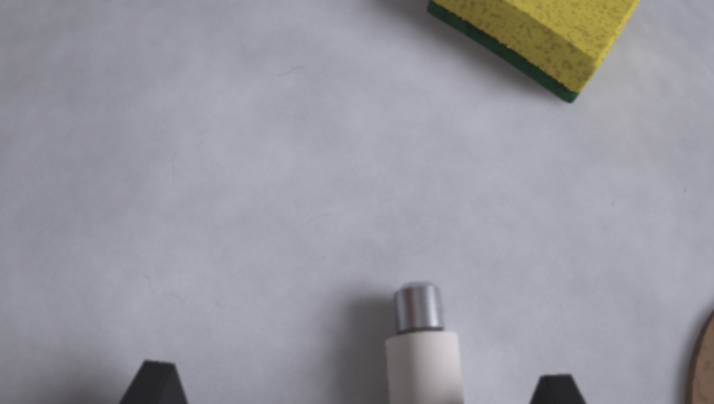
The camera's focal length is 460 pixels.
pixel (249, 319) camera range: 0.12 metres
pixel (477, 150) depth from viewpoint: 0.15 metres
spatial distance the plug @ (426, 397) to pixel (213, 171): 0.09 metres
the plug @ (426, 397) camera range: 0.10 metres
estimated depth of pixel (304, 119): 0.15 metres
